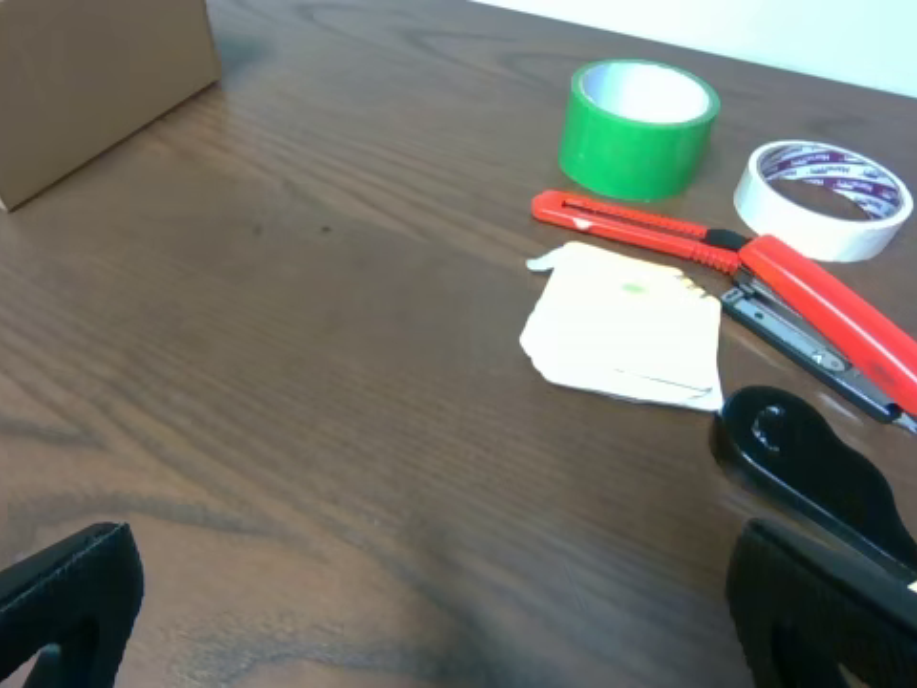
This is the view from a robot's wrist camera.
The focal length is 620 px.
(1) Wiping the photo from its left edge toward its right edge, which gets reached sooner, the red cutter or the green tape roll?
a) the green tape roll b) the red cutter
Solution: a)
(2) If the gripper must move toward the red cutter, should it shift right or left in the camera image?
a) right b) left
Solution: a)
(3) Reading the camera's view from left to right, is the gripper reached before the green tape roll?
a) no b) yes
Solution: b)
